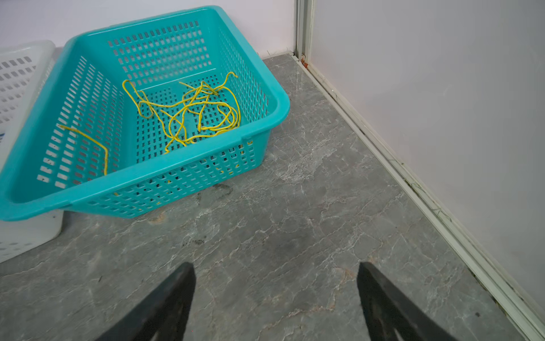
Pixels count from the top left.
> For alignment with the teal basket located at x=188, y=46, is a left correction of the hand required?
Yes.
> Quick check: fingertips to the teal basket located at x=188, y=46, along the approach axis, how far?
About 39.0 centimeters along the axis.
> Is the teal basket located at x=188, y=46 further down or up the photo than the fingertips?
The teal basket located at x=188, y=46 is further up in the photo.
